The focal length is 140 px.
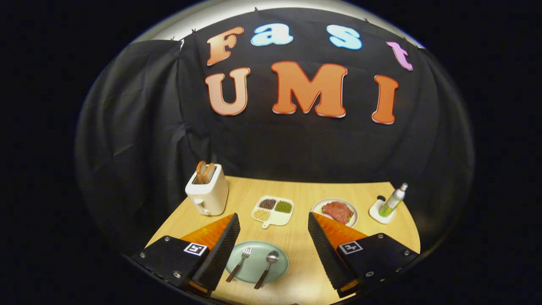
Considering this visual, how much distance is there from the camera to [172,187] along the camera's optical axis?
77.9 centimetres

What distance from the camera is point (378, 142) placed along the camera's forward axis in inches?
23.68

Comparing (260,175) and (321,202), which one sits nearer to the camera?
(321,202)

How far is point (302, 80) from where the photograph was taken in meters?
0.54

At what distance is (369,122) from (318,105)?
0.945ft

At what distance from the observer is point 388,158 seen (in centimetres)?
62.5

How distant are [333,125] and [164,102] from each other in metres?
1.01

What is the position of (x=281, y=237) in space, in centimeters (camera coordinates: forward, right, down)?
(43.3, 2.5, 33.3)

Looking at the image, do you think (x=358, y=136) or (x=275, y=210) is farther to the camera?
(x=358, y=136)

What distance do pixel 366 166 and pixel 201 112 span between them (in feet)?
3.52

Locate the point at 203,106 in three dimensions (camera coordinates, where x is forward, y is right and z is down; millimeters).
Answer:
(722, -441, -361)

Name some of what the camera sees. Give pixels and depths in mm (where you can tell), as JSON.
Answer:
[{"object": "pale green plate", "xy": [277, 270]}, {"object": "spray bottle", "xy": [393, 200]}, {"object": "fork", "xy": [240, 262]}, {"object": "white toaster", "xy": [207, 193], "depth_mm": 442}]

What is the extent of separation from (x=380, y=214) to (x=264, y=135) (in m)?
0.75

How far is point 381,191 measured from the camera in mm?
595

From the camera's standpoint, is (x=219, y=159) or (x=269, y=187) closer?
(x=269, y=187)

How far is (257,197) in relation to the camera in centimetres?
65.6

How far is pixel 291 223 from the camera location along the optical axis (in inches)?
19.38

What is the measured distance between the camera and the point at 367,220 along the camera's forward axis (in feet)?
1.44
